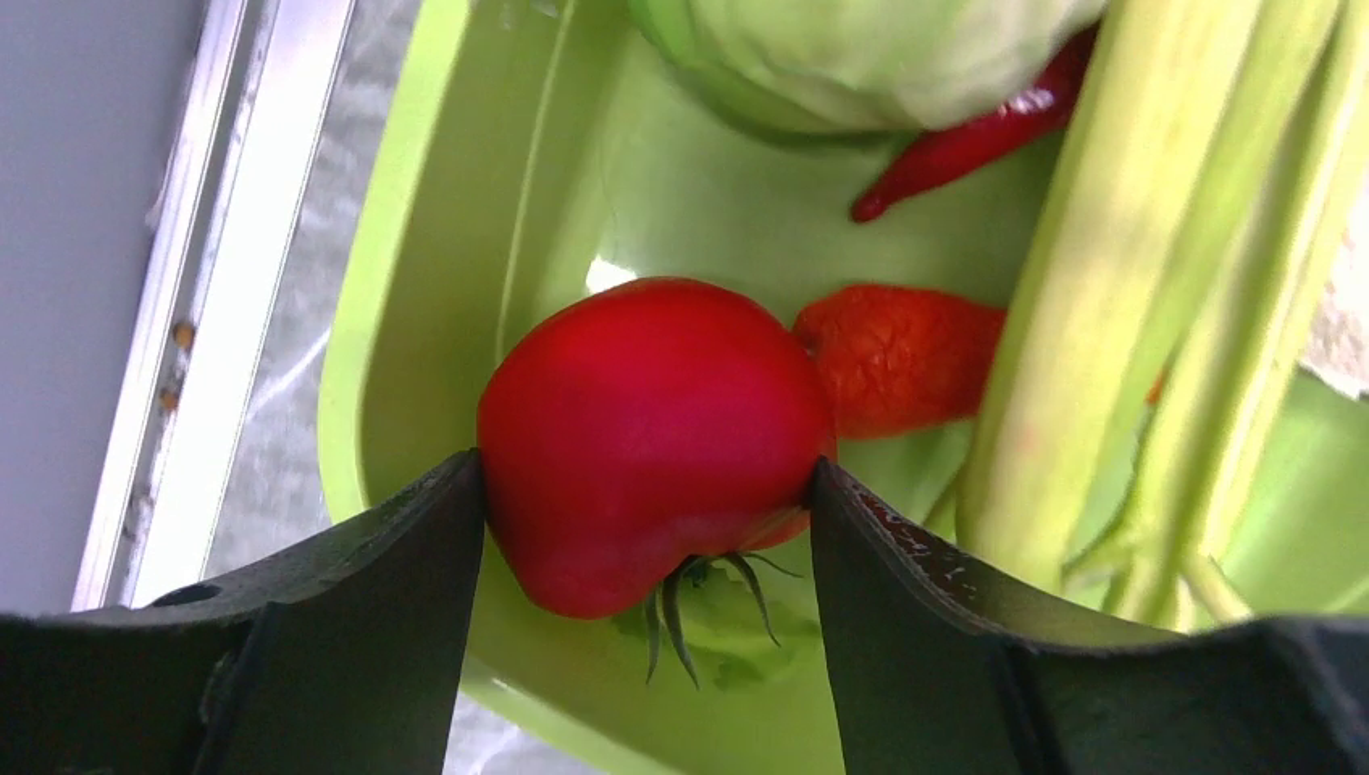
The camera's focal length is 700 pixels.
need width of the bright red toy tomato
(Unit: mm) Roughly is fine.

70 millimeters

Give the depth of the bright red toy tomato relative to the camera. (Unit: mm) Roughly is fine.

126 millimeters

